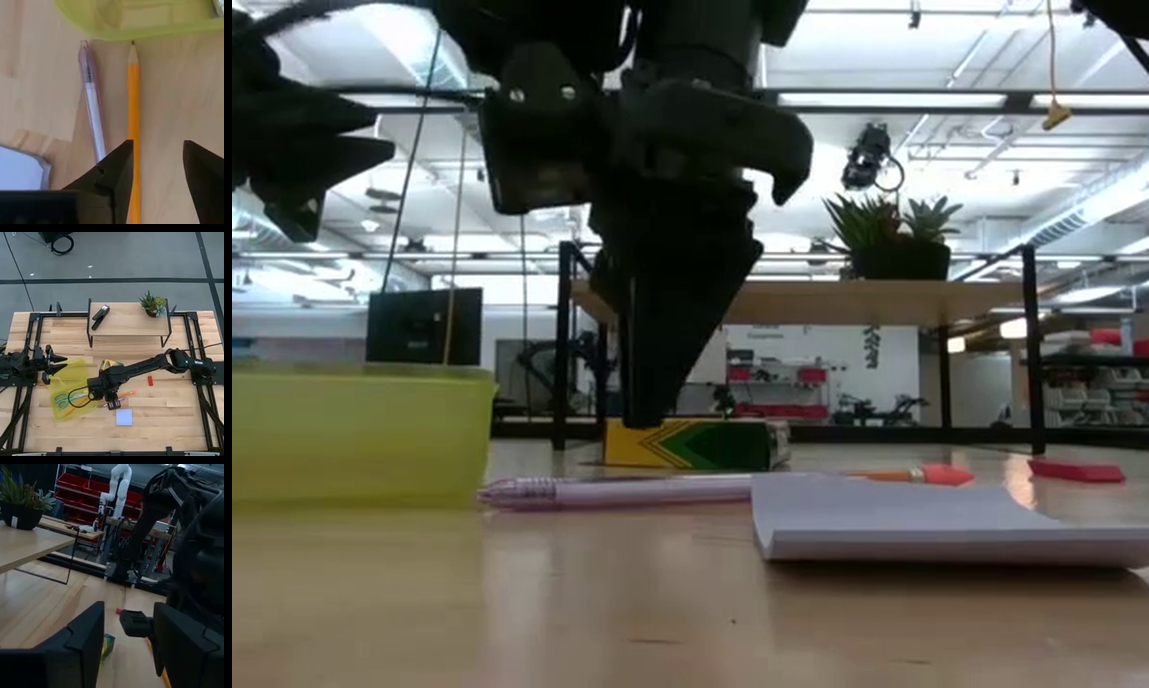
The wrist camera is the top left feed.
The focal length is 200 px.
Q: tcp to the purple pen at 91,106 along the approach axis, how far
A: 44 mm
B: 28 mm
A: B
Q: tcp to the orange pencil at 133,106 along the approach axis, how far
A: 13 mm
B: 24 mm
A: B
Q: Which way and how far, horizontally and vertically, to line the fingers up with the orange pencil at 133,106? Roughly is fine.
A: 16 mm to the left, 15 mm up.
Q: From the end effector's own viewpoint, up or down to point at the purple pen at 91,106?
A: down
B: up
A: B
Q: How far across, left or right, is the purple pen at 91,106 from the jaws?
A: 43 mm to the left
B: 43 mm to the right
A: A
